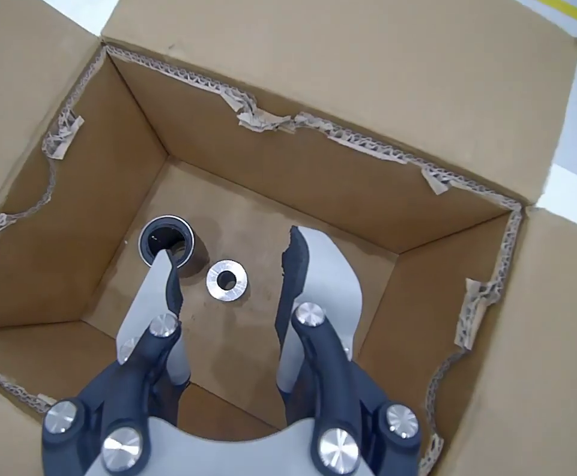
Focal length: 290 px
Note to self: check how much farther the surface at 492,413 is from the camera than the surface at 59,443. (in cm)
Roughly 9.6 centimeters farther from the camera.
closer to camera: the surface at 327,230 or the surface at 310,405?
I'd say the surface at 310,405.
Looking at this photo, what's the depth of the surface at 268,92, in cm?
Around 18.1 centimeters.
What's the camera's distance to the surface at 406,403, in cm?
About 19.1 centimeters from the camera.
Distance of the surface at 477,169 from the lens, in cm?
Its depth is about 17.8 centimeters.
